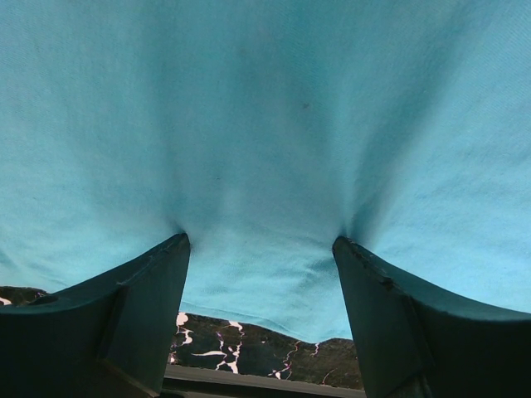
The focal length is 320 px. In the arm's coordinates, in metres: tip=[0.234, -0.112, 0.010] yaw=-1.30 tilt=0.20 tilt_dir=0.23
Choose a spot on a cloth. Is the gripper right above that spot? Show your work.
Cloth: pixel (268, 128)
Spot straight below the gripper: (262, 243)
Offset right in the picture ≈ 0.001 m
Offset up in the picture ≈ 0.057 m
Picture right, in the arm's axes = (cos(yaw), sin(yaw)) = (cos(-1.30), sin(-1.30)) = (0.267, -0.964)
Picture up, in the arm's axes = (-sin(yaw), cos(yaw)) = (0.964, 0.267)
Move = offset right × picture right + offset up × picture up = 0.001 × (0.267, -0.964) + 0.057 × (0.964, 0.267) = (0.055, 0.014) m
Target = tip + move = (0.234, -0.112) + (0.055, 0.014) = (0.289, -0.098) m
Distance to move = √(0.055² + 0.014²) = 0.057 m
Lined up (within 0.02 m)? 0.057 ≥ 0.02, so no
